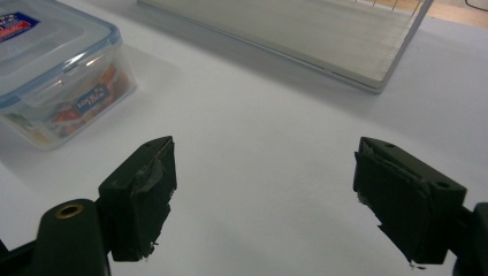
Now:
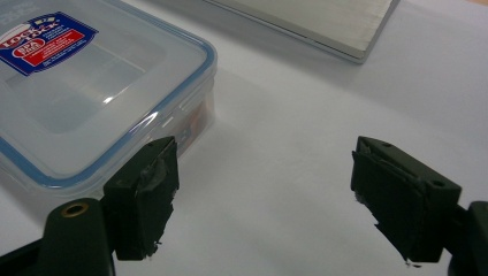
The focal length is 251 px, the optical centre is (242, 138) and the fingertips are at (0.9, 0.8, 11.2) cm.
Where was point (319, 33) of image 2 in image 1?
[335, 65]
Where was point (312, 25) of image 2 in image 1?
[329, 57]
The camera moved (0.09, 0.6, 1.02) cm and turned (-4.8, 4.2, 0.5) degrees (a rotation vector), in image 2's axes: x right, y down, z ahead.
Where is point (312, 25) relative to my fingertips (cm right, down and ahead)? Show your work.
Match in image 1: (329, 57)
Lens distortion: small
Without the rotation = (329, 57) rotated by (4.8, -4.2, -0.5) degrees = (310, 35)
Disparity in y = 35 - 25 = 10 px
Pixels from centre = 35 - 138 = -103 px
Depth = (focal length * move down - pixels from centre * move ahead) / disparity = (251 * 0.6 - (-103) * 1.02) / 10 = (150.6 - (-105.06)) / 10 = 255.66 / 10 = 25.6 cm
Right of the camera = (x - centre x) * depth / focal length = (312 - 242) * 25.6 / 251 = 7.1 cm
Down from the camera = (y - centre y) * depth / focal length = (25 - 138) * 25.6 / 251 = -11.5 cm
From the fingertips = (right, down, depth) - fingertips = (7.1, -11.5, 25.6) - (0.9, 0.8, 11.2) = (6.2, -12.3, 14.4) cm
Between the fingers? no
